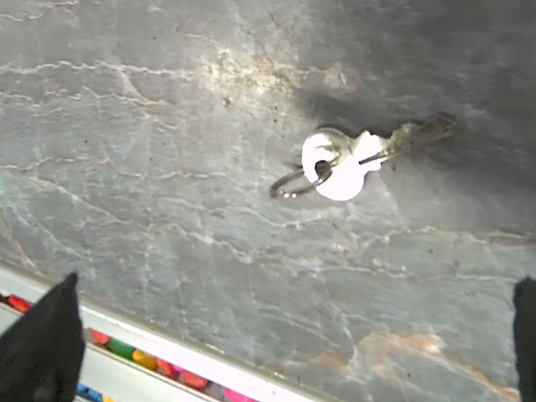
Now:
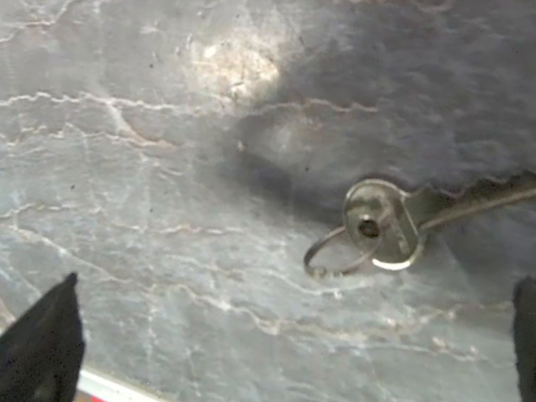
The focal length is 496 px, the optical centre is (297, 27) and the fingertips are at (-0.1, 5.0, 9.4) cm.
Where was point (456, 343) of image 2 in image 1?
[390, 263]
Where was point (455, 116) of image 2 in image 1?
[386, 76]
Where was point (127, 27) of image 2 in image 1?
[136, 7]
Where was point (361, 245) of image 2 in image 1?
[316, 183]
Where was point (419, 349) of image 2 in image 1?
[362, 269]
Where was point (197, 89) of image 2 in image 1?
[191, 57]
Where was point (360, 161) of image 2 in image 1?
[316, 113]
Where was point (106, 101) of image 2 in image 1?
[117, 67]
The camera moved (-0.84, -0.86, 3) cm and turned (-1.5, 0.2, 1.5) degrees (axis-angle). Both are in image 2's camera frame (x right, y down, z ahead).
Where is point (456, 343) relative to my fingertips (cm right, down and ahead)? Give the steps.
Match in image 1: (390, 263)
Lens distortion: small
With the camera's turn undone = (390, 263) rotated by (1.5, -0.2, -1.5) degrees = (393, 245)
Disparity in y = 245 - 343 = -98 px
Pixels from centre = 245 - 27 = 218 px
Depth = (focal length * move down - pixels from centre * move ahead) / disparity = (496 * (-0.86) - 218 * 3) / (-98) = (-426.56 - 654) / (-98) = -1080.56 / (-98) = 11.0 cm
Right of the camera: about 3.5 cm
Down from the camera: about 6.6 cm
Offset = (right, down, depth) - fingertips = (3.5, 6.6, 11.0) - (-0.1, 5.0, 9.4) = (3.6, 1.6, 1.6) cm
Between the fingers? no
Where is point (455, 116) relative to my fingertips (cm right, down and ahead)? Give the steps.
Match in image 1: (386, 76)
Lens distortion: small
With the camera's turn undone = (386, 76) rotated by (1.5, -0.2, -1.5) degrees = (385, 61)
Disparity in x = 385 - 455 = -70 px
Pixels from centre = 385 - 297 = 88 px
Depth = (focal length * move right - pixels from centre * move ahead) / disparity = (496 * (-0.84) - 88 * 3) / (-70) = (-416.64 - 264) / (-70) = -680.64 / (-70) = 9.7 cm
Right of the camera = (x - centre x) * depth / focal length = (455 - 297) * 9.7 / 496 = 3.1 cm
Down from the camera = (y - centre y) * depth / focal length = (116 - 27) * 9.7 / 496 = 1.7 cm
Offset = (right, down, depth) - fingertips = (3.1, 1.7, 9.7) - (-0.1, 5.0, 9.4) = (3.2, -3.3, 0.3) cm
Between the fingers? no
